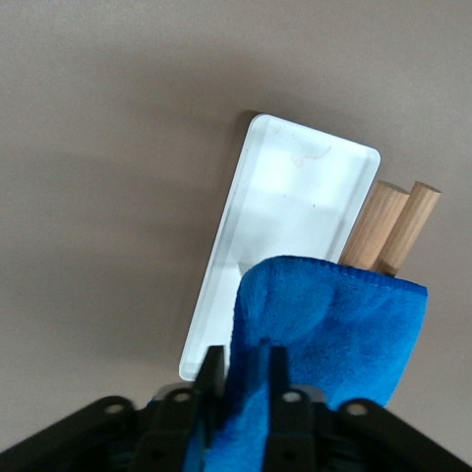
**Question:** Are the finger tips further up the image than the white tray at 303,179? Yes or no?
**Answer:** No

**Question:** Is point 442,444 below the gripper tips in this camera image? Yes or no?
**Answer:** Yes

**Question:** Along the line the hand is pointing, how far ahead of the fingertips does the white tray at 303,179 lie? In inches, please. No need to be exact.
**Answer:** 6 inches

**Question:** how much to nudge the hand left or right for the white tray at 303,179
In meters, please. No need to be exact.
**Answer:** Right 0.04 meters

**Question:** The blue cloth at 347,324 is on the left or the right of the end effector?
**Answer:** Right

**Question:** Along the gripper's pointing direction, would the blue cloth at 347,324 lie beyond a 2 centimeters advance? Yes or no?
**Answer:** No

